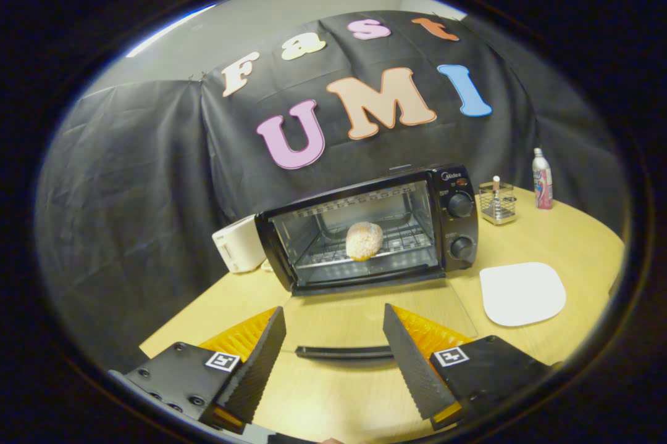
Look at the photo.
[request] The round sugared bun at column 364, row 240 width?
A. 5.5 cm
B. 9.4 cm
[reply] A
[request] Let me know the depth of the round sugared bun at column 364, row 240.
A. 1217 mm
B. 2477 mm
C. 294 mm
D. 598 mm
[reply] C
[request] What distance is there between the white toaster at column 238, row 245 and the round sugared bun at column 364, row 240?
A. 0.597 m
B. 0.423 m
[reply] B
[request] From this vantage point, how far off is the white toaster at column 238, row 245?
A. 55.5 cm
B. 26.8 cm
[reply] A
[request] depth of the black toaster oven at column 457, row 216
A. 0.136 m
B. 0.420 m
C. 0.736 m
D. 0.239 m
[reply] D
